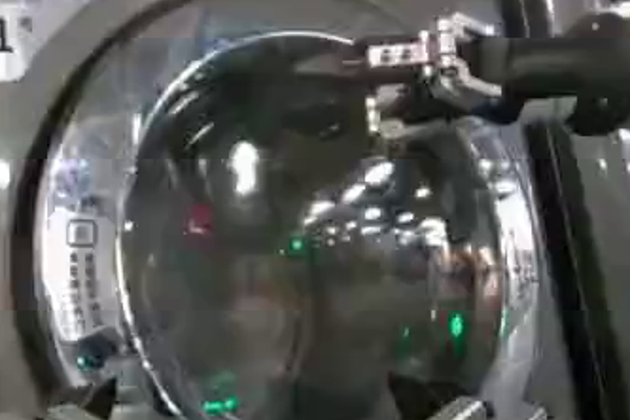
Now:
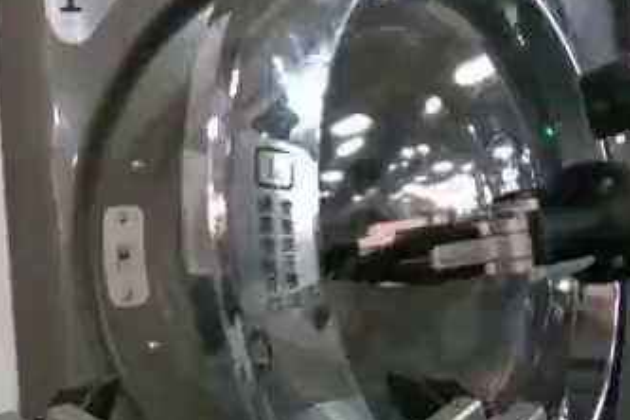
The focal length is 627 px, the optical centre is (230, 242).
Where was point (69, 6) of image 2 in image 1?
[1, 47]
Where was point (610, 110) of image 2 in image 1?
moved
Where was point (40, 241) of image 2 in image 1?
out of view
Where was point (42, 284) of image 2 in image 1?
out of view
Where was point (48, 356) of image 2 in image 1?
out of view
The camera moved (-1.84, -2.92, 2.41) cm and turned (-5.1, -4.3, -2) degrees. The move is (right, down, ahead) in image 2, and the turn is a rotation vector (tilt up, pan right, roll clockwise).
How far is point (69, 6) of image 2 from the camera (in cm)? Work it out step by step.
Same point in image 1: (1, 47)
Lens distortion: small
Without the rotation = (1, 47) rotated by (5.1, 4.3, 2) degrees = (54, -18)
Shift in y = -18 − 6 = -24 px
Pixels from centre = -18 − 242 = -260 px
Depth = (focal length × move down − pixels from centre × move ahead) / shift = (627 × (-2.92) − (-260) × 2.41) / (-24) = (-1830.84 − (-626.6)) / (-24) = -1204.24 / (-24) = 50.2 cm
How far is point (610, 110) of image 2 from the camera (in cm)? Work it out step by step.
Same point in image 1: it moved, so can't triangulate
Depth by eye ≈ 35.5 cm
